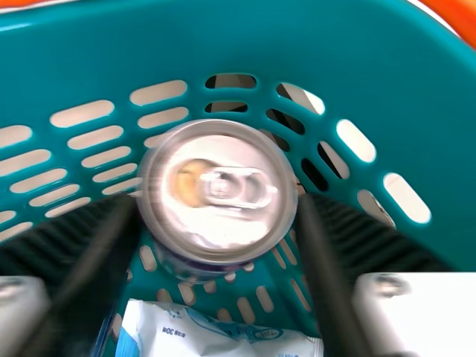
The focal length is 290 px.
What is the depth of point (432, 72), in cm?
8.9
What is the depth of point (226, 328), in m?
0.20
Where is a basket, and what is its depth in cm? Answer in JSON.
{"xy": [171, 44], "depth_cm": 11.1}
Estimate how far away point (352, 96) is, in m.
0.12
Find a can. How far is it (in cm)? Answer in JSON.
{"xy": [216, 231], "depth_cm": 9.9}
